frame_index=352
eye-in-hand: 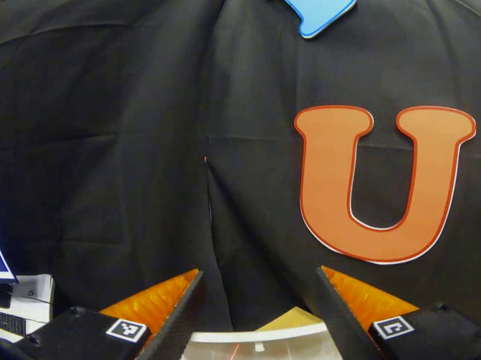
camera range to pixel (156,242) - 60.5 cm.
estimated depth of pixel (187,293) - 11.7 cm.
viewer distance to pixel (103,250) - 55.8 cm.
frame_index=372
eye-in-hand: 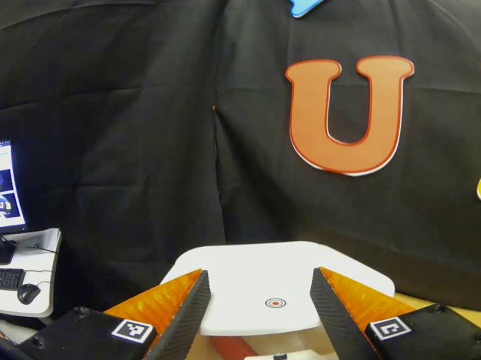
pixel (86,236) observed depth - 67.4 cm.
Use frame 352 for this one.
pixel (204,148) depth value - 61.3 cm.
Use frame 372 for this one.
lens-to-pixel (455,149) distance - 28.3 cm.
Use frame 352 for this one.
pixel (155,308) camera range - 9.5 cm.
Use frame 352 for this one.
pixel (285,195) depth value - 48.8 cm.
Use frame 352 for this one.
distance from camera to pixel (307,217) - 46.2 cm.
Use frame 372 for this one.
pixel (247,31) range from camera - 60.4 cm.
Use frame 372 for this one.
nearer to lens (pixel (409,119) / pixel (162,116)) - Pixel (409,119).
